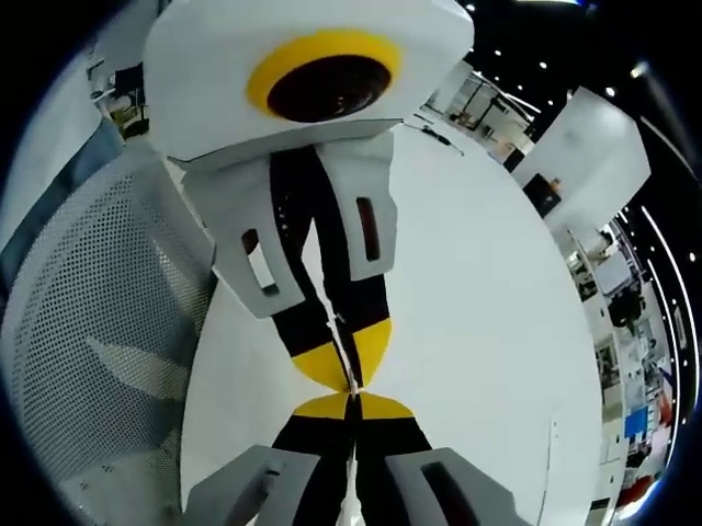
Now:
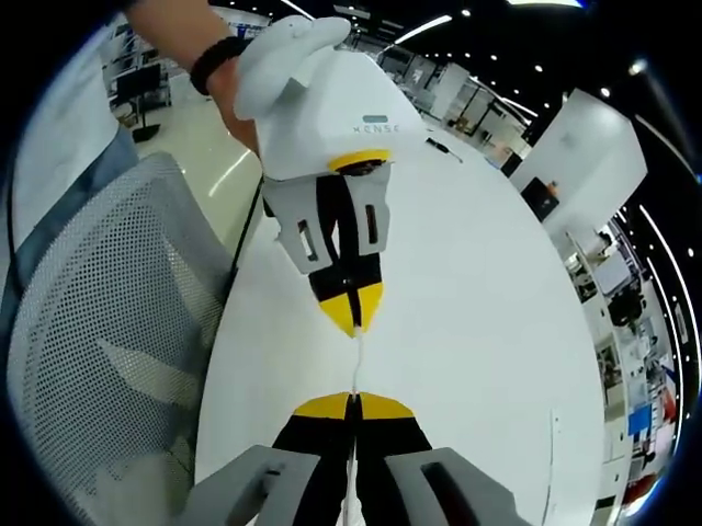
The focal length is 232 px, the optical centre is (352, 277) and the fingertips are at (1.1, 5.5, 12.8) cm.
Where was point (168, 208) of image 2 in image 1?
[150, 201]
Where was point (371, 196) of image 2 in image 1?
[369, 181]
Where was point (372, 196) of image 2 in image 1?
[370, 181]
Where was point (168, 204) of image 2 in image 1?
[150, 197]
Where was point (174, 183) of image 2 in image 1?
[156, 176]
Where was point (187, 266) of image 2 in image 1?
[171, 261]
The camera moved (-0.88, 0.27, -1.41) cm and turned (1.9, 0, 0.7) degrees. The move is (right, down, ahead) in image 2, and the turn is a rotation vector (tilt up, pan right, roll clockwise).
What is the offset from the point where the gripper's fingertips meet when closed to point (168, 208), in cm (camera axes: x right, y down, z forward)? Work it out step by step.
Same point in image 1: (150, 201)
Lens distortion: too large to triangulate
Estimated depth ≈ 14.8 cm
Right of the camera ≈ -16.1 cm
Down from the camera ≈ -6.0 cm
From the fingertips = (right, down, depth) − fingertips = (-16.1, -6.0, 14.8) − (1.1, 5.5, 12.8) = (-17.2, -11.5, 2.0) cm
Between the fingers? no
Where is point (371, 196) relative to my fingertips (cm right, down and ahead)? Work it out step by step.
Same point in image 1: (369, 181)
Lens distortion: small
Without the rotation = (369, 181) rotated by (-1.9, 0, -0.7) degrees = (368, 190)
Disparity in y = 190 − 196 = -6 px, too small to triangulate
Estimated depth ≈ 14.7 cm
Right of the camera ≈ 1.2 cm
Down from the camera ≈ -5.4 cm
From the fingertips = (right, down, depth) − fingertips = (1.2, -5.4, 14.7) − (1.1, 5.5, 12.8) = (0.1, -10.9, 1.9) cm
Between the fingers? no
